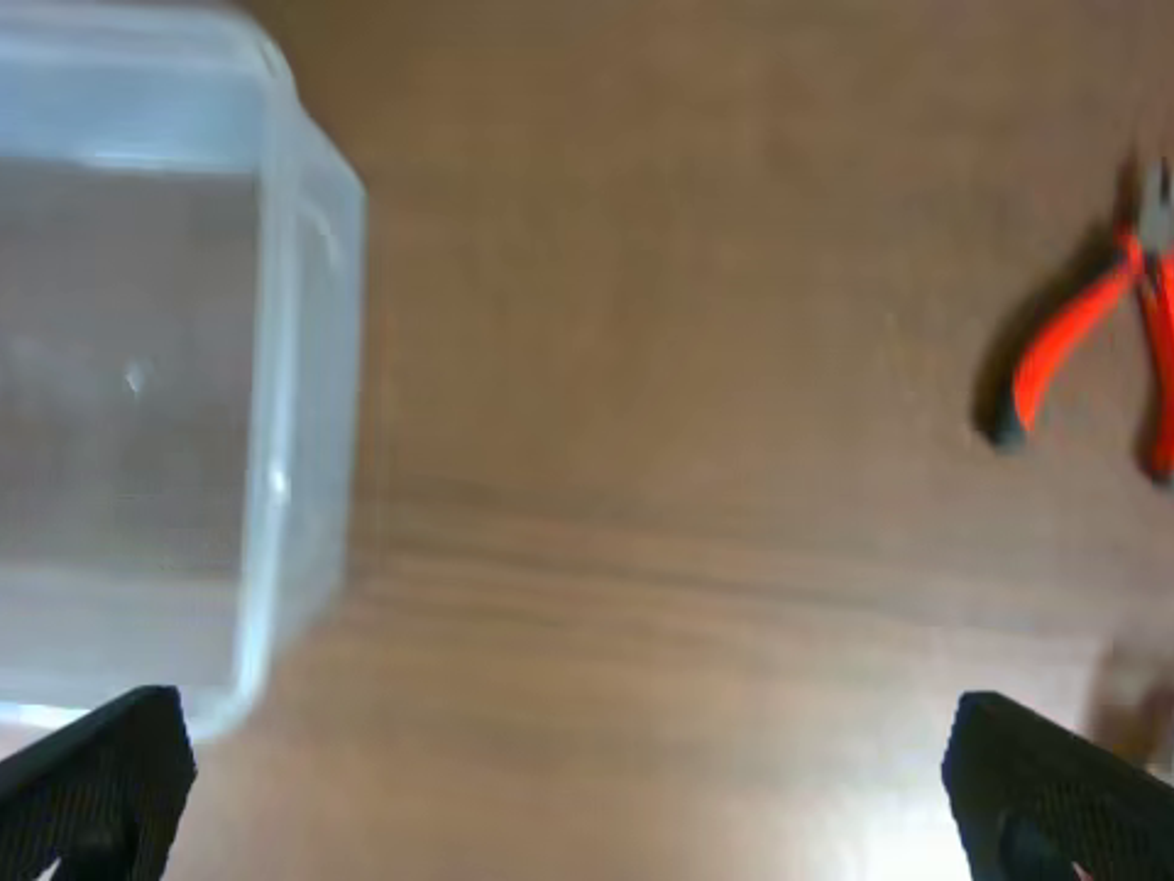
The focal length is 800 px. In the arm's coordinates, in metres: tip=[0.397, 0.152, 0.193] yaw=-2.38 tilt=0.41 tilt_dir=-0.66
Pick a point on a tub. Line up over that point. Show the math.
Tub: pixel (52, 392)
Where the gripper would land: (595, 521)
Offset right in the picture ≈ -0.211 m
Offset up in the picture ≈ 0.047 m
Picture right, in the arm's axes = (cos(yaw), sin(yaw)) = (cos(-2.38), sin(-2.38)) = (-0.724, -0.690)
Picture up, in the arm's axes = (-sin(yaw), cos(yaw)) = (0.690, -0.724)
Move = offset right × picture right + offset up × picture up = -0.211 × (-0.724, -0.690) + 0.047 × (0.690, -0.724) = (0.185, 0.112) m
Goal = tip + move = (0.397, 0.152) + (0.185, 0.112) = (0.582, 0.264) m
Length of the move = √(0.185² + 0.112²) = 0.216 m
Lined up to begin with (within 0.02 m)? 0.216 ≥ 0.02, so no
